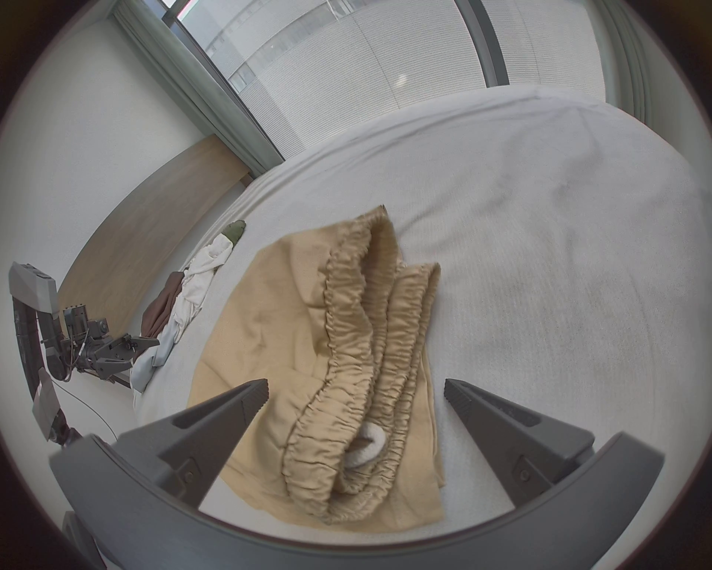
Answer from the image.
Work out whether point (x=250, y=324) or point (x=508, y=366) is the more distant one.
point (x=250, y=324)

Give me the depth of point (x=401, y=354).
9.9 cm

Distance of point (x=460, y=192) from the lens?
17.1 cm

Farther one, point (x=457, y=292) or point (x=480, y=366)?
point (x=457, y=292)

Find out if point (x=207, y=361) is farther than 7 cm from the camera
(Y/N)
Y

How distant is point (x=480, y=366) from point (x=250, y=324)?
18.9 cm

